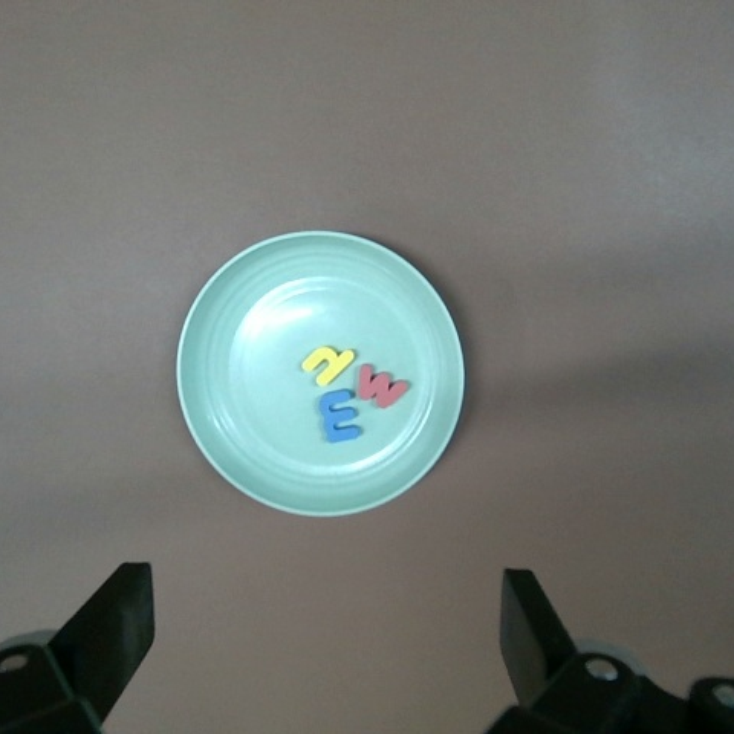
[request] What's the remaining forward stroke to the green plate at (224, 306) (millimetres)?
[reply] 267 millimetres
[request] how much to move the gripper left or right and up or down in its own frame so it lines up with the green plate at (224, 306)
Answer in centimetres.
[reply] left by 9.1 centimetres / up by 8.7 centimetres
